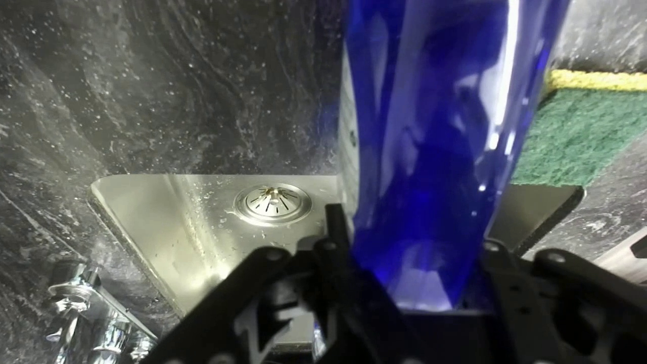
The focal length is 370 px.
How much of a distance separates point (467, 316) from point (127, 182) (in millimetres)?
301

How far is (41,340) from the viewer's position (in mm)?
414

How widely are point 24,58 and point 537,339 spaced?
0.797 ft

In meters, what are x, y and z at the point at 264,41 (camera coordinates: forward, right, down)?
(0.183, -0.029, -0.070)

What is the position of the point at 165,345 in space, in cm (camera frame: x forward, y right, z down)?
(8.2, -3.5, 3.6)

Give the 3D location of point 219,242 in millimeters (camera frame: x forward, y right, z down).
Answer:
(640, -180, 102)

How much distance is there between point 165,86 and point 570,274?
0.661 feet

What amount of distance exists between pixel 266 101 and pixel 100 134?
10.8cm

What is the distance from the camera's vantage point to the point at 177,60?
0.626 feet

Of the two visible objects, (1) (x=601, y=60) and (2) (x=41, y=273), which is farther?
(2) (x=41, y=273)

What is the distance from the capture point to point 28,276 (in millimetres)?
391

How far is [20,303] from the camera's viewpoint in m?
0.38

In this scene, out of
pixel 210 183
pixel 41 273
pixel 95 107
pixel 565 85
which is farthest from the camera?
pixel 210 183

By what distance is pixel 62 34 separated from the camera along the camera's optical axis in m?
0.18

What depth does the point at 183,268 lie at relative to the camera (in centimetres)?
54.1

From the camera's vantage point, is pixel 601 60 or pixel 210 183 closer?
pixel 601 60

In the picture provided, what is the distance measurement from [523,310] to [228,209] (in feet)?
1.69

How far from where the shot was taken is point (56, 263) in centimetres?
36.9

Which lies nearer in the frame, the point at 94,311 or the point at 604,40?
the point at 604,40

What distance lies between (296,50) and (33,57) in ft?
0.43

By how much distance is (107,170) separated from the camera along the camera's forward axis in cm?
25.8

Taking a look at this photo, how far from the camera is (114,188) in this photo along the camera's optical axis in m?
0.29

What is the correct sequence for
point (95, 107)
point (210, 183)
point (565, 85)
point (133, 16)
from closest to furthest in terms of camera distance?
point (133, 16)
point (565, 85)
point (95, 107)
point (210, 183)
